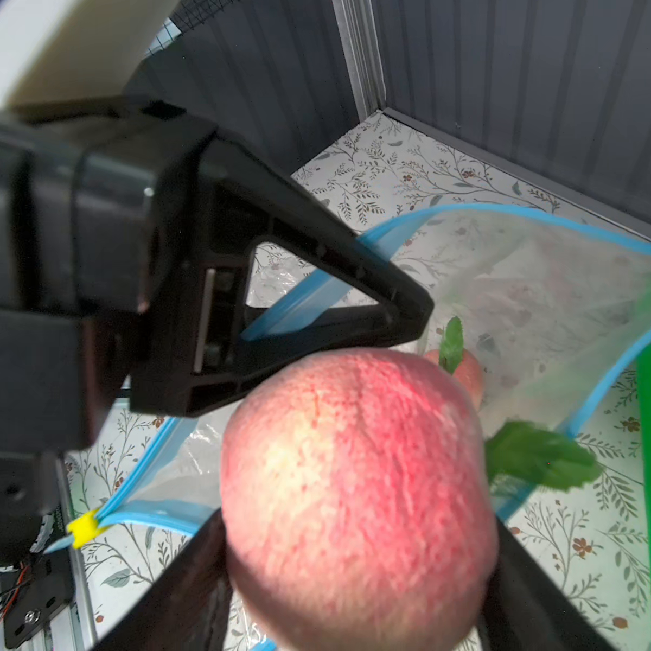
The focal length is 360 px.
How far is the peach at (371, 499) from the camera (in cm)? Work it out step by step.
Actual size ≈ 5.4 cm
Endpoints: (221, 499), (488, 499)
Apparent size = 488 − 221 = 267 px
Distance = focal length × actual size ÷ apparent size = 360 × 5.4 ÷ 267 = 7.3 cm
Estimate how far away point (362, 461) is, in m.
0.07
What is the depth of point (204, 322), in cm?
9.0
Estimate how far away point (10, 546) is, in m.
0.39
